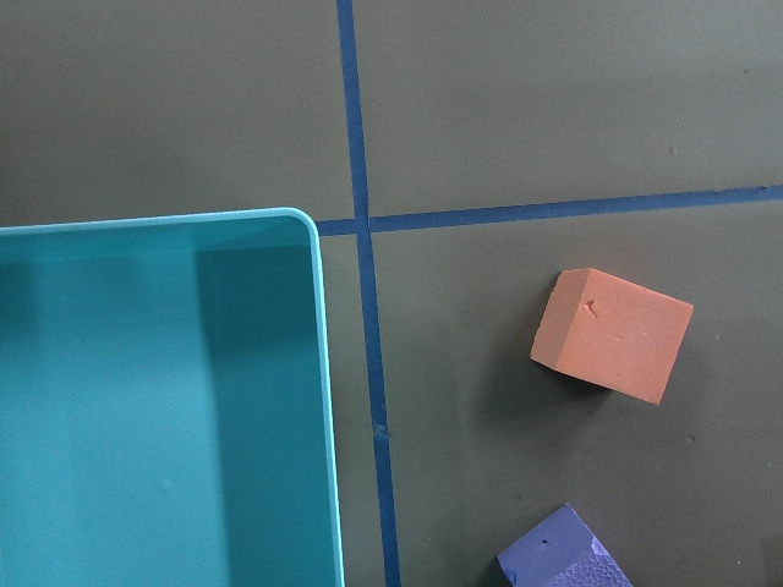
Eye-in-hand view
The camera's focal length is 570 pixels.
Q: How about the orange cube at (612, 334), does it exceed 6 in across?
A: no
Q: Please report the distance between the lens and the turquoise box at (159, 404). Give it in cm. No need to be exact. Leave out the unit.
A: 37
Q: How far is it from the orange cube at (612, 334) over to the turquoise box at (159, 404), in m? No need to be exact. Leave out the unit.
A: 0.28
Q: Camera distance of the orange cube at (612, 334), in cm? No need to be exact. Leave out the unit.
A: 32
